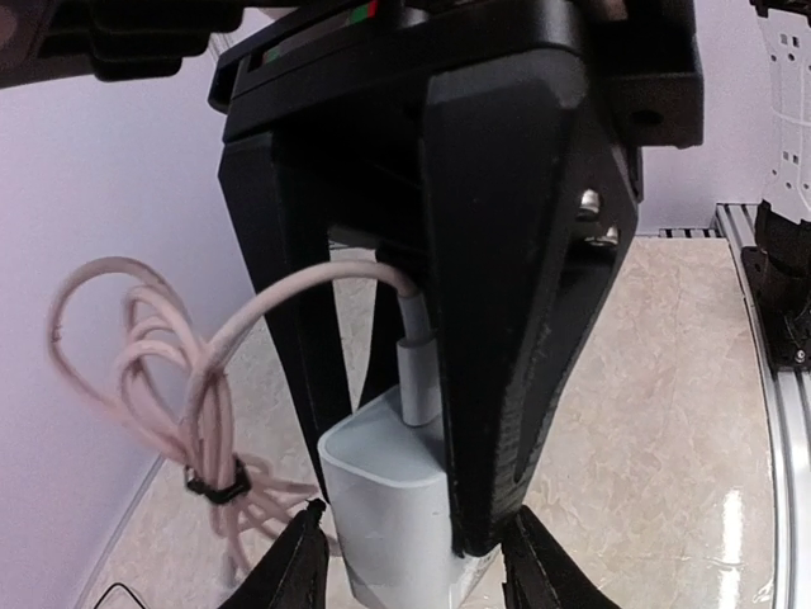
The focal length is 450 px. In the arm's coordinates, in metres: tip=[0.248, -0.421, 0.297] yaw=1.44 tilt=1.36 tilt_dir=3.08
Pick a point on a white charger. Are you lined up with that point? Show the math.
White charger: pixel (387, 506)
Where the gripper would land, going straight down: (412, 526)
Offset right in the image ≈ 0.005 m, ignoring height (the point only appears left of the landing spot because of the viewpoint)
Offset up in the image ≈ -0.008 m, ignoring height (the point only appears above the landing spot because of the viewpoint)
Image right, in the arm's axes = (cos(yaw), sin(yaw)) = (cos(1.44), sin(1.44)) = (0.130, 0.991)
Image up, in the arm's axes = (-sin(yaw), cos(yaw)) = (-0.991, 0.130)
Move = offset right × image right + offset up × image up = 0.005 × (0.130, 0.991) + (-0.008) × (-0.991, 0.130) = (0.009, 0.004) m
Target = tip + move = (0.248, -0.421) + (0.009, 0.004) = (0.257, -0.417) m
Distance to move = √(0.009² + 0.004²) = 0.010 m
Lined up (within 0.02 m)? 0.010 < 0.02, so yes
